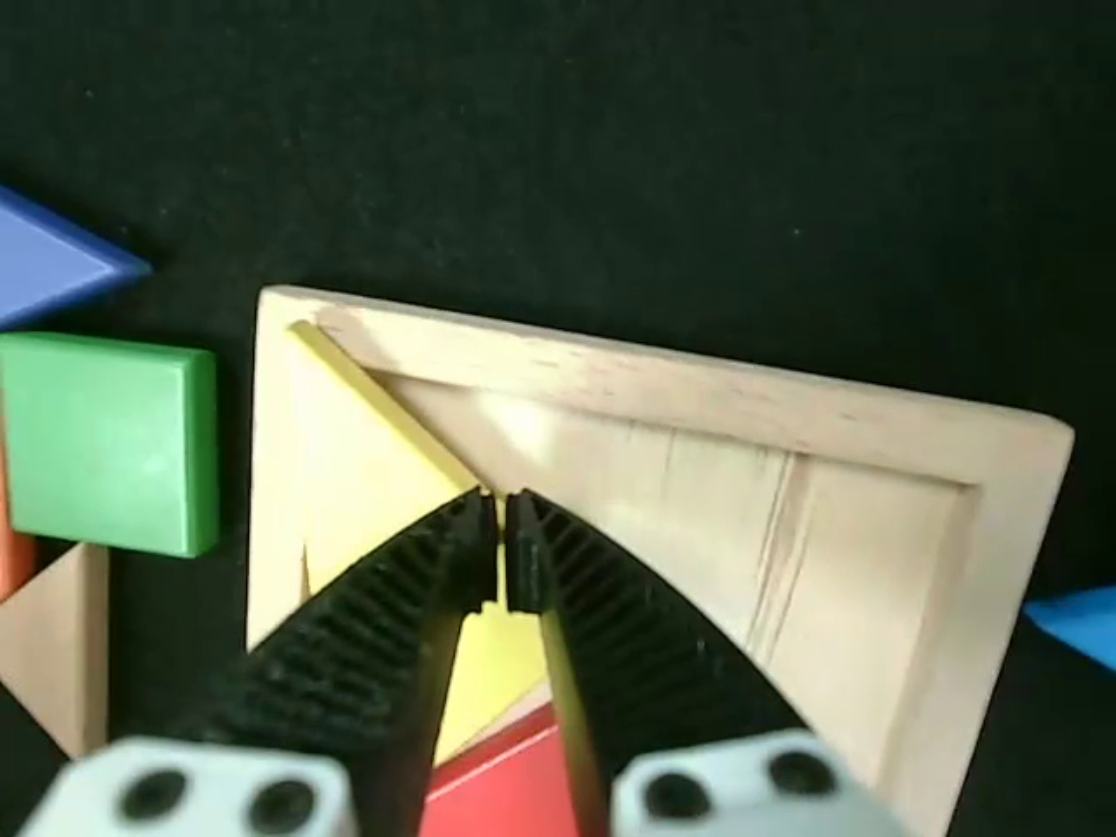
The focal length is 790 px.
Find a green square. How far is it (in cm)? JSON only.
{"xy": [110, 419], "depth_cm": 13.3}
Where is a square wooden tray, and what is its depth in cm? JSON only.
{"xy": [855, 527], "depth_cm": 12.5}
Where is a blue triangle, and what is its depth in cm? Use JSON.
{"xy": [53, 262], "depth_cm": 12.9}
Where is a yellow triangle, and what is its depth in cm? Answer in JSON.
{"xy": [377, 471], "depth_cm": 13.1}
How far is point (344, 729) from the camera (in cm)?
8.2
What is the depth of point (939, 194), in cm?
11.4
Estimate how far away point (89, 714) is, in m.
0.151
